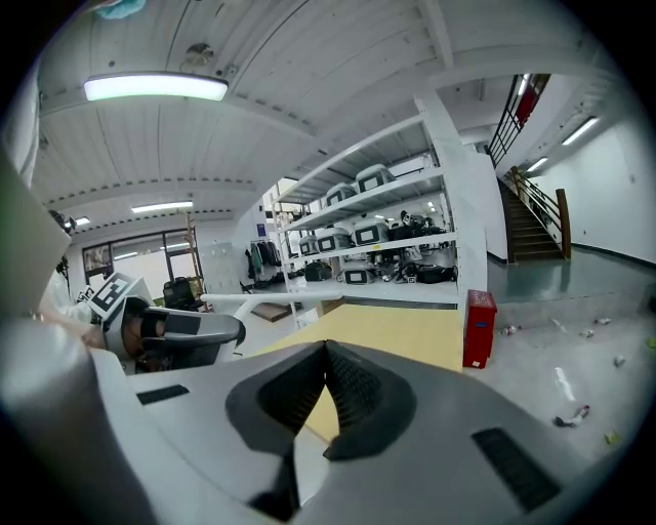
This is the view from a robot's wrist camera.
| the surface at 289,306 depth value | 9.7 ft |
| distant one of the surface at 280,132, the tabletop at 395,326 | the surface at 280,132 |
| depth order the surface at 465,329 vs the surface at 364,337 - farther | the surface at 465,329 |
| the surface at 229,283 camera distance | 13.3 ft |
